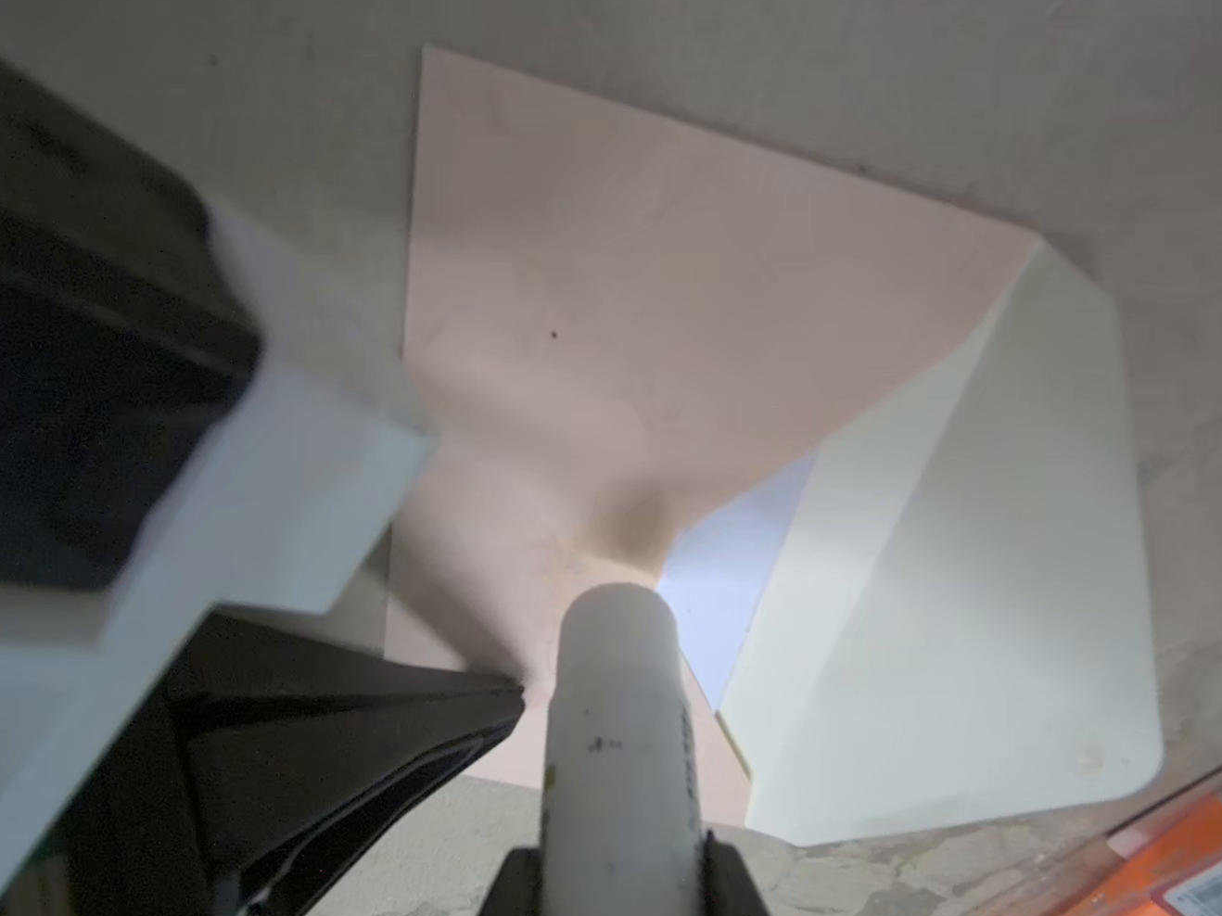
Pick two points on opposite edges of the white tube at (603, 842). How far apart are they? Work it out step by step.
Physical size ≈ 2.2 cm
Endpoints: (542, 846), (700, 838)
Size in pixels = √((700 - 542)² + (846 - 838)²) = 158 px
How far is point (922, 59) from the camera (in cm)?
10.4
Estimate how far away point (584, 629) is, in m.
0.11
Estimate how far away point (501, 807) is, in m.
0.19
